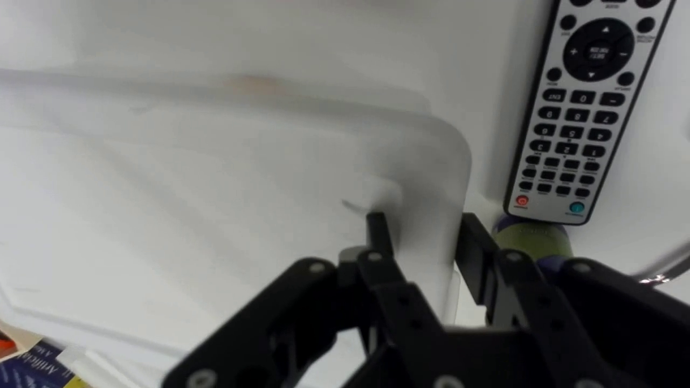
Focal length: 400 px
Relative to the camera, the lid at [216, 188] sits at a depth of 179 millimetres.
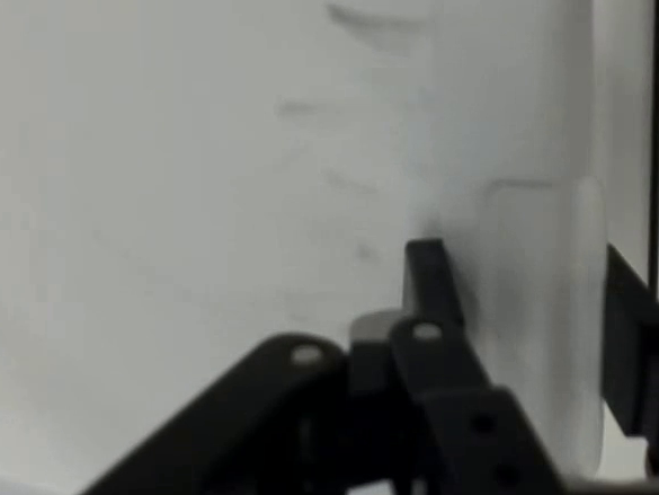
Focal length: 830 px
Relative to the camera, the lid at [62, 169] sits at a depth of 217 millimetres.
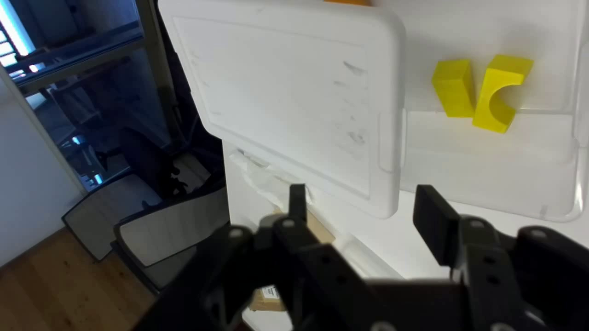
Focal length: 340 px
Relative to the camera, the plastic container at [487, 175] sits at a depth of 384 millimetres.
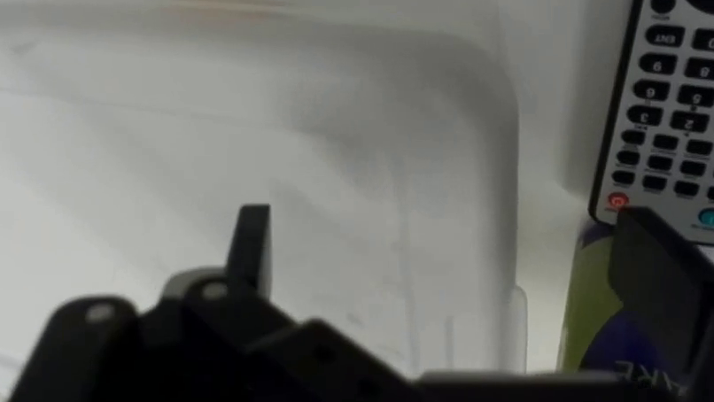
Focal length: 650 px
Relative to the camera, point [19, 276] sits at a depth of 269 millimetres.
